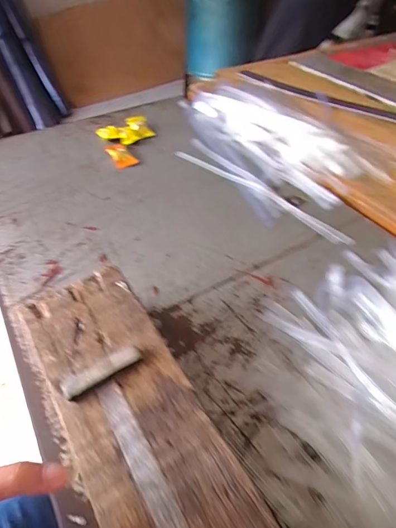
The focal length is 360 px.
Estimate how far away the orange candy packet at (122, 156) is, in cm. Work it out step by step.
Edge pixels: (109, 144), (131, 166)
Physical span ≈ 4.0 cm
Span in the image = sqrt((131 - 109)^2 + (166 - 144)^2) = 31 px
Depth = focal length * physical span / span in the image = 360 * 4.0 / 31 = 46.5 cm
